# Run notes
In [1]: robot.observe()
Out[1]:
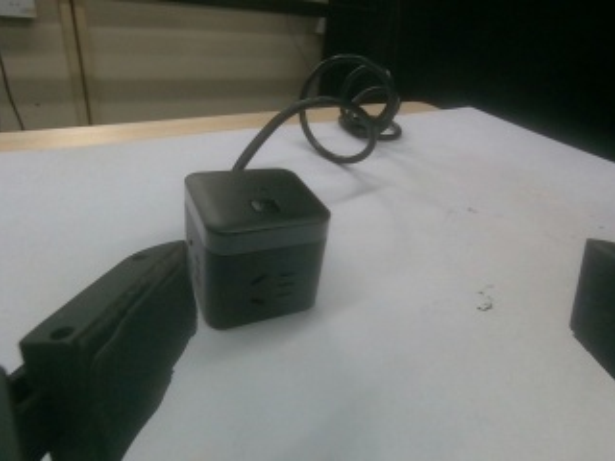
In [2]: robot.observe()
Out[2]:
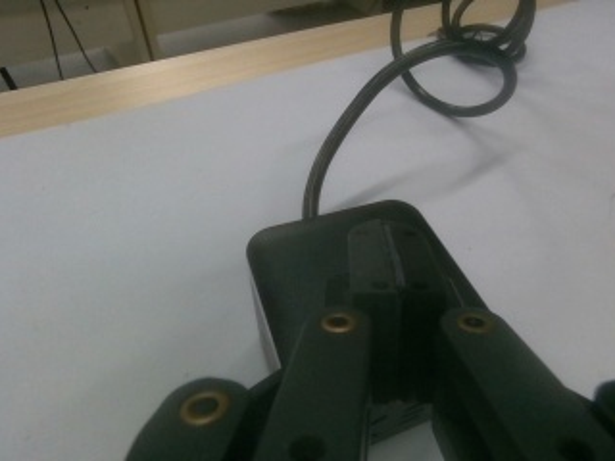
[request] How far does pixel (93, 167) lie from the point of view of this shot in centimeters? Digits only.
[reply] 23.8
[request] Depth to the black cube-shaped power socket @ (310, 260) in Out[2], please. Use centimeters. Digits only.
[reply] 11.0
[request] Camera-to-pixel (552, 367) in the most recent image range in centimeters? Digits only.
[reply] 16.1
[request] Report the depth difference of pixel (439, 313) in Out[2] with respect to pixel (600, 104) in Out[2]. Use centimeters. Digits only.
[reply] -21.7
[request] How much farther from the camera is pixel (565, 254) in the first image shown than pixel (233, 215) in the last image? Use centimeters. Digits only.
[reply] 9.2
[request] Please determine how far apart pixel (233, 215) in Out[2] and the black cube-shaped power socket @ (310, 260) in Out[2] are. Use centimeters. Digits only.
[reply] 11.2
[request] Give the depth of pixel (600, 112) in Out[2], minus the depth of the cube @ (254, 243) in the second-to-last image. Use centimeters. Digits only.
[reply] 10.5
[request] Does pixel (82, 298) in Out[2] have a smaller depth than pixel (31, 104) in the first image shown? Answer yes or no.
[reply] yes
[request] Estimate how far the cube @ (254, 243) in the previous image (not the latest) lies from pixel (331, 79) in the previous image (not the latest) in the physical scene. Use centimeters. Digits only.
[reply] 146.6
